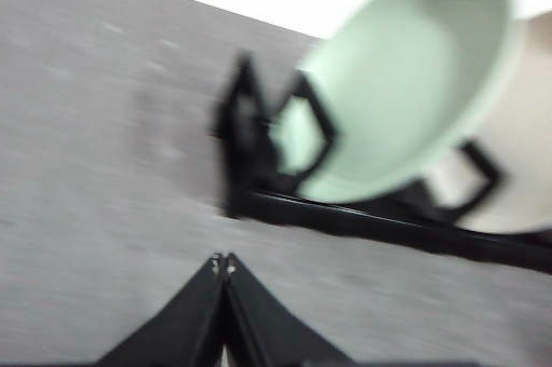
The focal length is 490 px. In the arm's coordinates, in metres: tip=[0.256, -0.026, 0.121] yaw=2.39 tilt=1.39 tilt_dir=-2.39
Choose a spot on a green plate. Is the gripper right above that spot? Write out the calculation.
Green plate: at (407, 79)
Going straight down, the gripper lands: below the image
Gap right in the image ≈ 0.140 m
Gap up in the image ≈ 0.244 m
Image right, in the arm's axes = (cos(yaw), sin(yaw)) = (cos(2.39), sin(2.39)) = (-0.731, 0.683)
Image up, in the arm's axes = (-sin(yaw), cos(yaw)) = (-0.683, -0.731)
Move = gap right × image right + gap up × image up = 0.140 × (-0.731, 0.683) + 0.244 × (-0.683, -0.731) = (-0.269, -0.083) m
Goal = tip + move = (0.256, -0.026) + (-0.269, -0.083) = (-0.013, -0.109) m
Length of the move = √((-0.269)² + (-0.083)²) = 0.282 m
Lined up (within 0.02 m)? 0.282 ≥ 0.02, so no
